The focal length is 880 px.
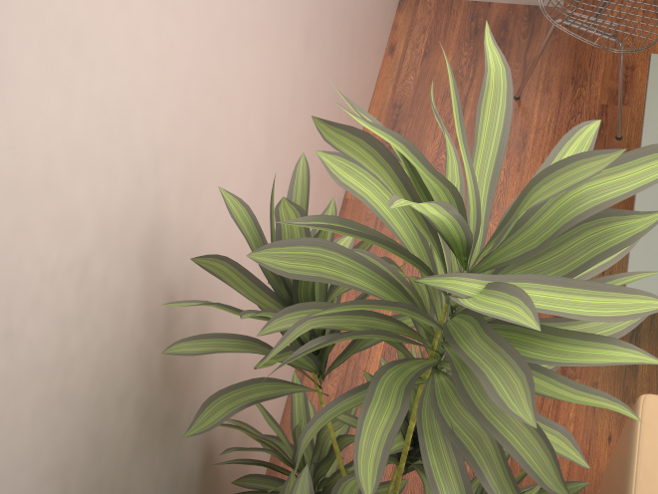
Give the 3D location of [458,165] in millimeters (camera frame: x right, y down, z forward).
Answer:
(200, -124, 1373)

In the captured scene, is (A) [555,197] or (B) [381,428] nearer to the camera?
(A) [555,197]

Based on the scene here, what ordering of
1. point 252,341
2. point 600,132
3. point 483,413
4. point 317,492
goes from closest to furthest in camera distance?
point 483,413 < point 252,341 < point 317,492 < point 600,132

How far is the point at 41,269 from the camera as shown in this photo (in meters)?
1.46

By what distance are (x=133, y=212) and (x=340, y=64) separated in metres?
1.59

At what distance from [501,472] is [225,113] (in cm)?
121

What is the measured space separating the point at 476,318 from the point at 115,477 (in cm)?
98

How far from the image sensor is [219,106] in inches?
83.6

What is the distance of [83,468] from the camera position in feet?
5.49

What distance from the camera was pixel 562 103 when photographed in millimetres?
3602

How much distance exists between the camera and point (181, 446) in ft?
7.07

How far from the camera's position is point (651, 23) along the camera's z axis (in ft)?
12.3

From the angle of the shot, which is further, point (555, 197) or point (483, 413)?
point (483, 413)

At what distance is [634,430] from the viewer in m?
2.05

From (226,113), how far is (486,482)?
3.97 feet

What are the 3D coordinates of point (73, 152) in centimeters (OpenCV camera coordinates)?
(-43, -16, 152)

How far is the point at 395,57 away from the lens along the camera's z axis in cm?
385

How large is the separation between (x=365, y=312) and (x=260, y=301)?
1.33 feet

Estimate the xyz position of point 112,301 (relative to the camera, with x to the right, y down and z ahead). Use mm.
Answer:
(-422, 107, 1716)

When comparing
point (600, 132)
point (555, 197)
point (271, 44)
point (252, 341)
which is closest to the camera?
point (555, 197)

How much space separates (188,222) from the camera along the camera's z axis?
6.66ft

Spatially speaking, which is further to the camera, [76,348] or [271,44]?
[271,44]

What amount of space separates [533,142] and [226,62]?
1735 millimetres
